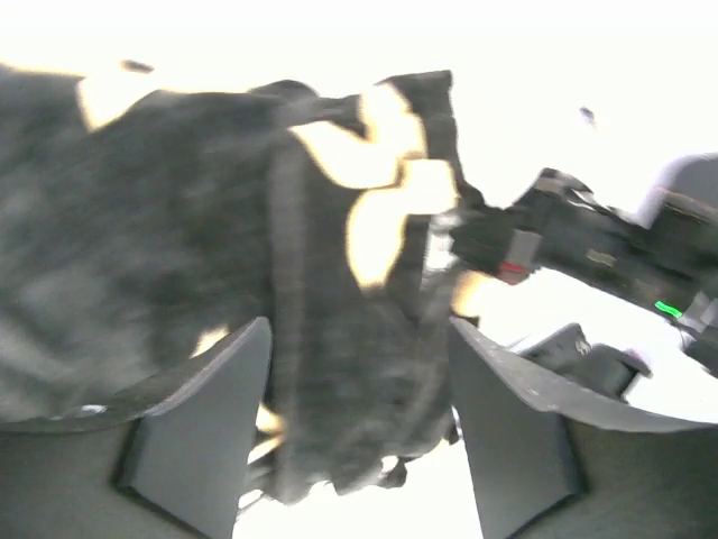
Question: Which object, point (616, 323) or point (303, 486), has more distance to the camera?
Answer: point (616, 323)

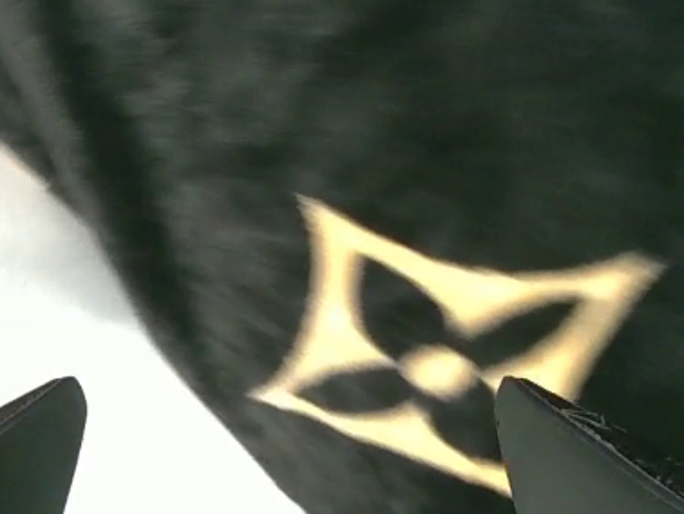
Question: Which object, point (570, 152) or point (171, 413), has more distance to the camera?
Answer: point (171, 413)

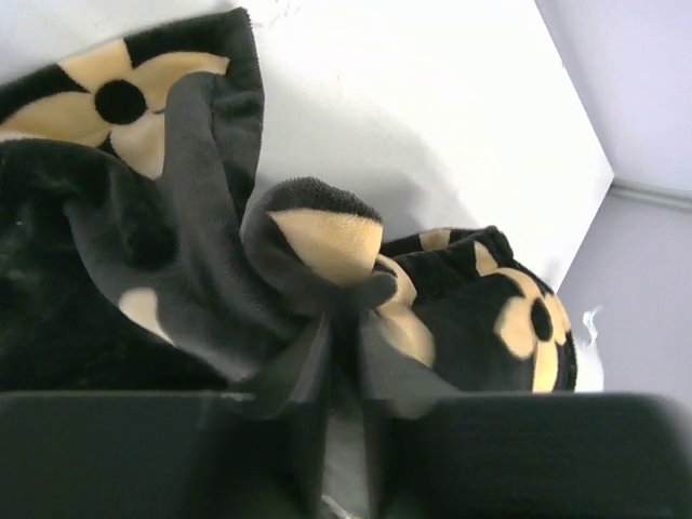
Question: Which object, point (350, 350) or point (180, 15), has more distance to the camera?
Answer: point (180, 15)

